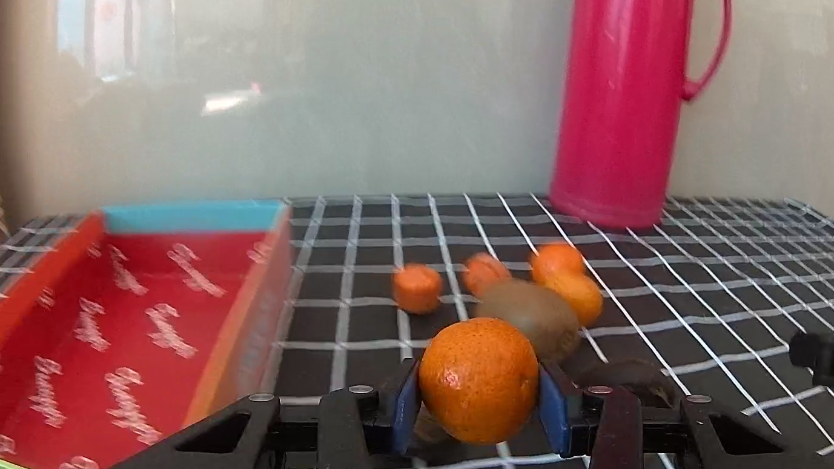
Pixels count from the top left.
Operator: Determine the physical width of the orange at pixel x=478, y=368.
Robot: 34 mm
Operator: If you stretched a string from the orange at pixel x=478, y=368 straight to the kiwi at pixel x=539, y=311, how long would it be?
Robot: 118 mm
